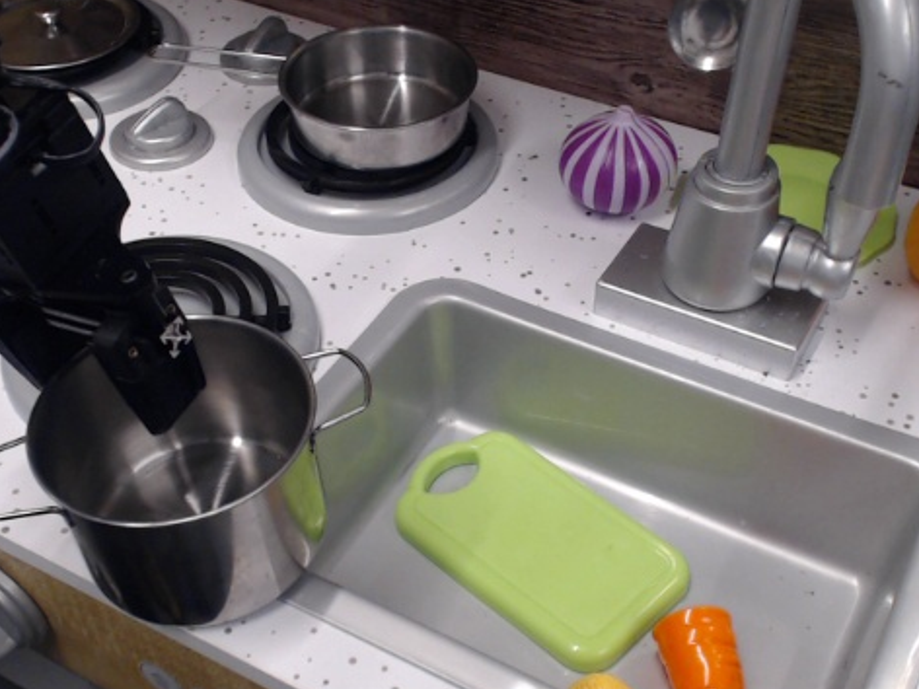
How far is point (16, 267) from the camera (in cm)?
36.6
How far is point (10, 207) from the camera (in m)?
0.355
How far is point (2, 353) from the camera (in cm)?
42.3
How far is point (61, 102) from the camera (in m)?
0.364
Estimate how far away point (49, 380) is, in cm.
43.7
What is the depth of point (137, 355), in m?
0.377
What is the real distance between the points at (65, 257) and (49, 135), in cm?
3.9
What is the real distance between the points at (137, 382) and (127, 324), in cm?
2.1
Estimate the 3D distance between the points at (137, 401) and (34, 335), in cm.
6.2
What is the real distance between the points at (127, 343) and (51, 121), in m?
0.071
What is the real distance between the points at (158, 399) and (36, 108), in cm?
9.9
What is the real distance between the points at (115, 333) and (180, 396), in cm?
4.6
